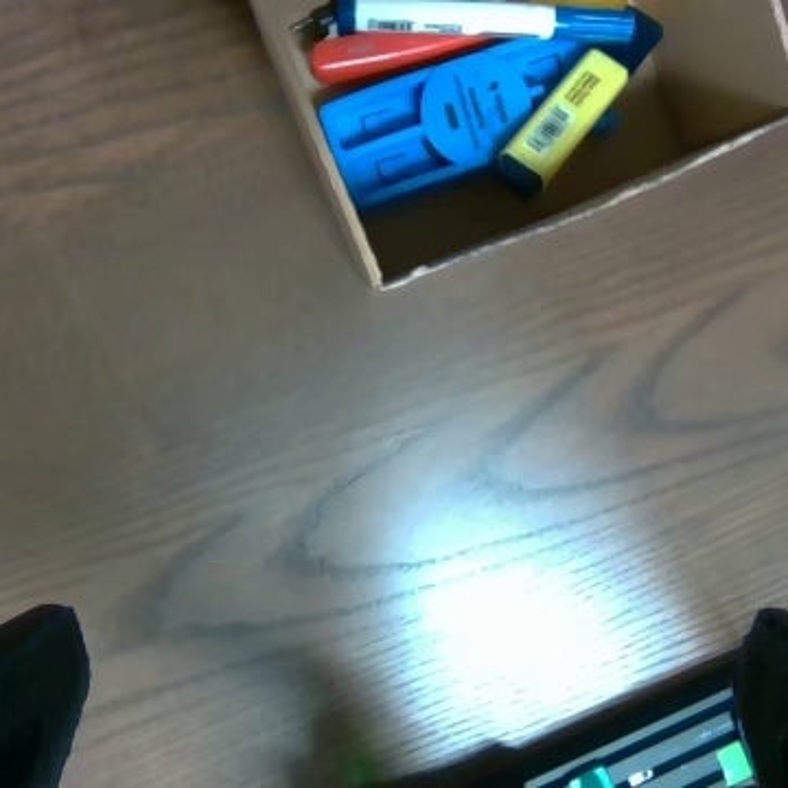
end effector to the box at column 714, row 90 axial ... 29 cm
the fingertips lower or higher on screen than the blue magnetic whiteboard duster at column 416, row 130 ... lower
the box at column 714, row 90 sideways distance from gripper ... right by 15 cm
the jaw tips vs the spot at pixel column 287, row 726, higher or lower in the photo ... higher
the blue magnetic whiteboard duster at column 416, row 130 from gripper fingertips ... 29 cm
